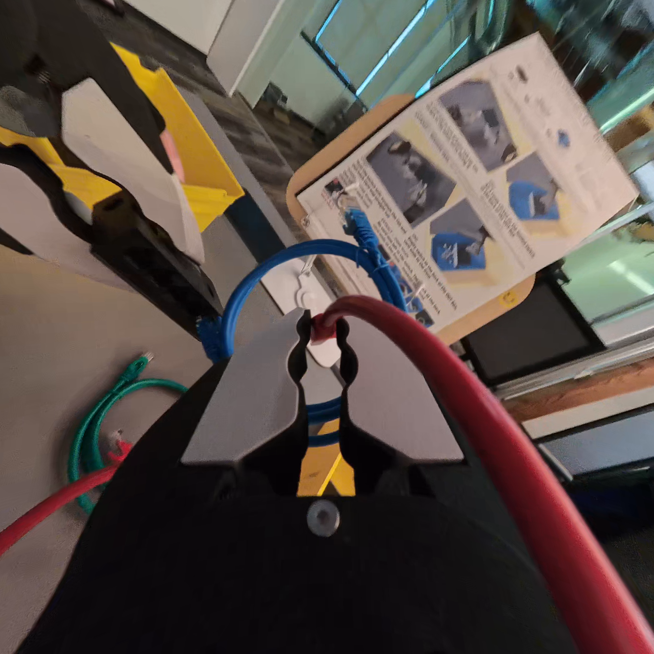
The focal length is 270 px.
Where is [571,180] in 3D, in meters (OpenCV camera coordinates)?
(0.342, -0.205, 0.384)

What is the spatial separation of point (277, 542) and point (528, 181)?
49.4 centimetres

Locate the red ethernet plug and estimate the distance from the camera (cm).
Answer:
(321, 327), 12.8 cm

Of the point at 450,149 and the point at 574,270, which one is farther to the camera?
the point at 574,270

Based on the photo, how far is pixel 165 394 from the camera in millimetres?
286

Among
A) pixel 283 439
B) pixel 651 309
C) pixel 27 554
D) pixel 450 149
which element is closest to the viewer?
pixel 283 439

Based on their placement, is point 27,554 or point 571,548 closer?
point 571,548

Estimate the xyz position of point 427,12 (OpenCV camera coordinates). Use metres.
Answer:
(1.370, -4.277, 3.735)

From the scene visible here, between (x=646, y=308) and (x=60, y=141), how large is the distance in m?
4.571

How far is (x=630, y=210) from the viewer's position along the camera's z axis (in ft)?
9.451

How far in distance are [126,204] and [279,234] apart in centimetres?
48.8

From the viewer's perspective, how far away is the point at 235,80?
2.667 meters

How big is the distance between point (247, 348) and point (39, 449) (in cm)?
23.1

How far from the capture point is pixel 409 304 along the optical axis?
1.324ft

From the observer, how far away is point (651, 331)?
337.4 cm

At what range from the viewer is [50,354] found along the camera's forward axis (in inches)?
9.32

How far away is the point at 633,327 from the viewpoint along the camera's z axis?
10.128 feet

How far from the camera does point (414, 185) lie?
0.384 m
